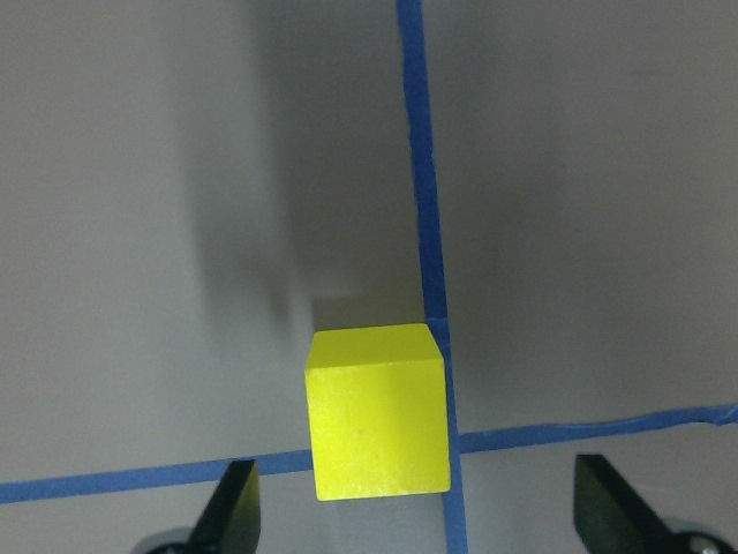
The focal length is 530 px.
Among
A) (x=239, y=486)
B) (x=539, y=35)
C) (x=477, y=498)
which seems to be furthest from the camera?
(x=477, y=498)

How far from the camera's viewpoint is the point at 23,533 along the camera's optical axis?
24.8 cm

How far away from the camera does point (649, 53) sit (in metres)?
0.219

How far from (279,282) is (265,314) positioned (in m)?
0.016

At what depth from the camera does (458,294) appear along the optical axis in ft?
0.769

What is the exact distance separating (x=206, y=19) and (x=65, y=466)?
0.672ft

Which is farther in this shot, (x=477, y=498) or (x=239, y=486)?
(x=477, y=498)

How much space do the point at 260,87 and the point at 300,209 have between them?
0.051 metres

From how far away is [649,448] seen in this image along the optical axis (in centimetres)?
25.0

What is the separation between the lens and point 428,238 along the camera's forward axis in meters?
0.230

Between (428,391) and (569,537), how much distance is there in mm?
131

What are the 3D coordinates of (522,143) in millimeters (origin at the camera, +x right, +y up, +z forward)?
(63, 57, 224)

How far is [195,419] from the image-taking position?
24.1cm

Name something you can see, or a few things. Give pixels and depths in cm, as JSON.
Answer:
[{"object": "block", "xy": [377, 427], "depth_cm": 19.2}]

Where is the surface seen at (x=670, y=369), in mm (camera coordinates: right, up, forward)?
(136, -41, 244)

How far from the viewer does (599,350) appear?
241 millimetres

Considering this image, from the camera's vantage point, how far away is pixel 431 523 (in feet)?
0.832

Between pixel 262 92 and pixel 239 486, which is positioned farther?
pixel 262 92
